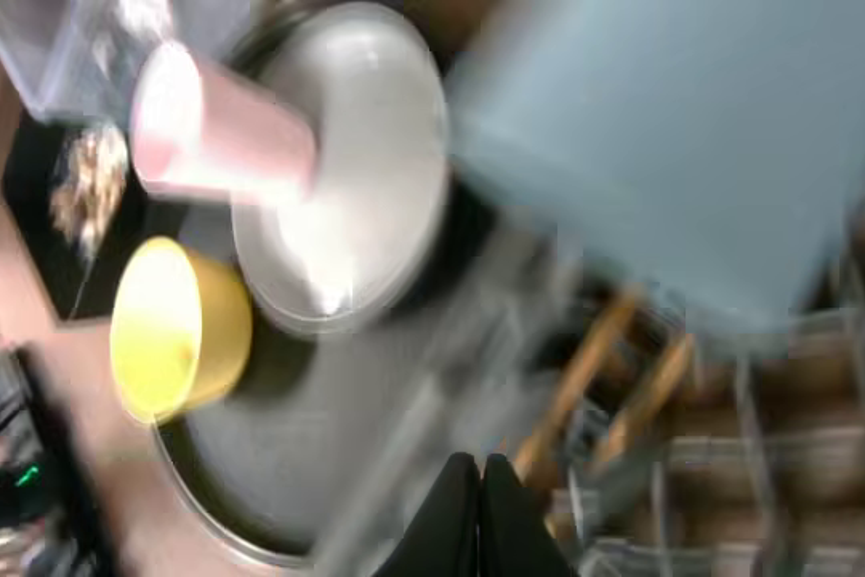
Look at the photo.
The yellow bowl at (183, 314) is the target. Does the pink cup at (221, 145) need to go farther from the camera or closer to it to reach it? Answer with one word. farther
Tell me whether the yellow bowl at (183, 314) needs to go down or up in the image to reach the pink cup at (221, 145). up
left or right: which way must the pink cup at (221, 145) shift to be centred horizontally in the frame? right
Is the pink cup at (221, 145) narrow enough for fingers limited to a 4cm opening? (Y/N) N
